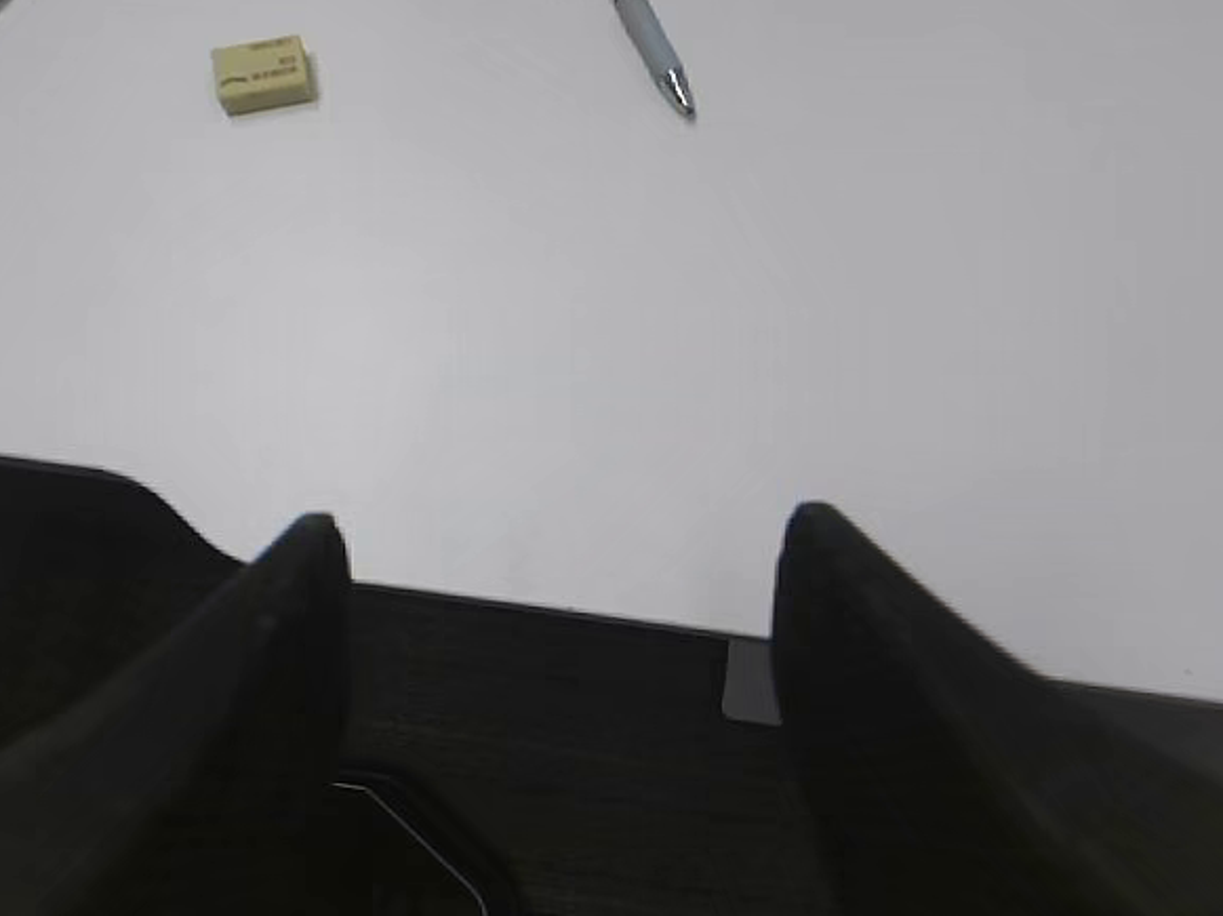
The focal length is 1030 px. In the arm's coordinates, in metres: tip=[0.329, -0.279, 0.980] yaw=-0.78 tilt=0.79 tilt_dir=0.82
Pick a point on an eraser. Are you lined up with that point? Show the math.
Eraser: pixel (259, 74)
Spot straight below the gripper: (587, 741)
Offset right in the picture ≈ -0.108 m
Offset up in the picture ≈ 0.211 m
Picture right, in the arm's axes = (cos(yaw), sin(yaw)) = (cos(-0.78), sin(-0.78)) = (0.711, -0.703)
Picture up, in the arm's axes = (-sin(yaw), cos(yaw)) = (0.703, 0.711)
Move = offset right × picture right + offset up × picture up = -0.108 × (0.711, -0.703) + 0.211 × (0.703, 0.711) = (0.072, 0.226) m
New position = tip + move = (0.329, -0.279) + (0.072, 0.226) = (0.401, -0.053) m
Distance to move = √(0.072² + 0.226²) = 0.237 m
Lined up (within 0.02 m)? 0.237 ≥ 0.02, so no
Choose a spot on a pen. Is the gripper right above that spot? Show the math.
Pen: pixel (647, 32)
Spot straight below the gripper: (587, 741)
Offset right in the picture ≈ 0.029 m
Offset up in the picture ≈ 0.228 m
Picture right, in the arm's axes = (cos(yaw), sin(yaw)) = (cos(-0.78), sin(-0.78)) = (0.711, -0.703)
Picture up, in the arm's axes = (-sin(yaw), cos(yaw)) = (0.703, 0.711)
Move = offset right × picture right + offset up × picture up = 0.029 × (0.711, -0.703) + 0.228 × (0.703, 0.711) = (0.181, 0.142) m
New position = tip + move = (0.329, -0.279) + (0.181, 0.142) = (0.510, -0.137) m
Distance to move = √(0.181² + 0.142²) = 0.230 m
Lined up (within 0.02 m)? 0.230 ≥ 0.02, so no
